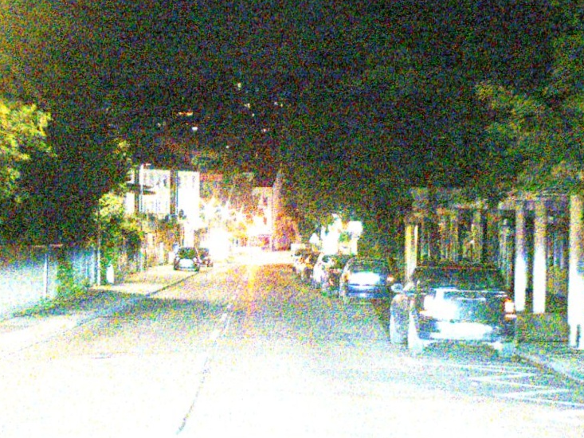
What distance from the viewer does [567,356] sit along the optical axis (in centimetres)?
1919

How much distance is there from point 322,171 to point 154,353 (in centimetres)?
3891

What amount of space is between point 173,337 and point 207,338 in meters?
0.66

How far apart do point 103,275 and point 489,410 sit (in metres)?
38.7

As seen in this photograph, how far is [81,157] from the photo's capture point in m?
36.9

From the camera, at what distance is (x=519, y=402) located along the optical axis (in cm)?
1384

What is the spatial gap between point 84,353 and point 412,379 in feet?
20.1

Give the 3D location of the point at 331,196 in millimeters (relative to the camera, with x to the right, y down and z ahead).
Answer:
(1834, -1020, 61140)

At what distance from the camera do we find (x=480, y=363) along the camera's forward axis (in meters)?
19.3

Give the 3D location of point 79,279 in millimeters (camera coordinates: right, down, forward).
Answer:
(-6897, 1863, 41692)

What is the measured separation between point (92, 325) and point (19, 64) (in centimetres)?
610

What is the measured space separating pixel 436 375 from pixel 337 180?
44.0 metres

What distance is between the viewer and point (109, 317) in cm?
3145

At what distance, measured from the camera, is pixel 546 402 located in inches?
547

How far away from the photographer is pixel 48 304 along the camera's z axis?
32.9 meters

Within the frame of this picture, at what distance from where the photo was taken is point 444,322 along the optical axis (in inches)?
785

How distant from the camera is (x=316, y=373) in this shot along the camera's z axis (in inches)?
648

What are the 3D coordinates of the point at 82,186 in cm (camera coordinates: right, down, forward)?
(-596, -87, 3651)
